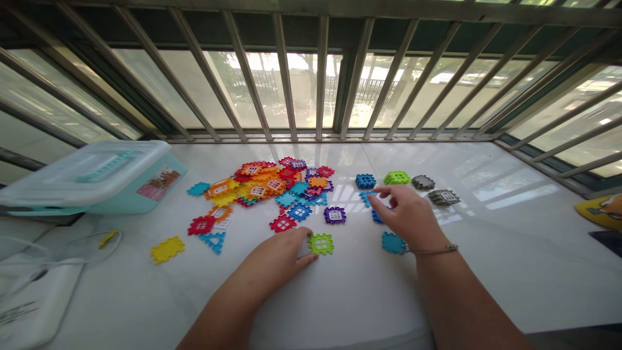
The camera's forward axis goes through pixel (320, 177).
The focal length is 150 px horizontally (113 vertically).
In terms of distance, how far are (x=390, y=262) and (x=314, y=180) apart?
0.302m

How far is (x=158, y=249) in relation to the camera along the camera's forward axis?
0.320 m

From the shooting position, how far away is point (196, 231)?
346 mm

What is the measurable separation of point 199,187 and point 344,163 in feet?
2.050

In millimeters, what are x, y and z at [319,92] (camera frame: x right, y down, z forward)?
(-2, -334, 445)

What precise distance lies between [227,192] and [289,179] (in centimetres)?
16.9

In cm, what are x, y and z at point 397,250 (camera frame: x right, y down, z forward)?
(16.8, 21.1, 33.0)

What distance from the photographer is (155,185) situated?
0.383 meters

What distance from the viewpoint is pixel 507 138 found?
67.1 centimetres

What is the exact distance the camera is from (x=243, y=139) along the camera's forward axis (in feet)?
1.938

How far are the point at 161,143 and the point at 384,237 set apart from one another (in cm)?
64.0

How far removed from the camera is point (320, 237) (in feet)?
1.129

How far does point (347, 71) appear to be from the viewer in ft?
1.484

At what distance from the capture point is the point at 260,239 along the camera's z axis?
0.338m

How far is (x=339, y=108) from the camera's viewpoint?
55.8 cm

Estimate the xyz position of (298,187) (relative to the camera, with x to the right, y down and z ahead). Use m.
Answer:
(-0.064, 0.037, 0.434)
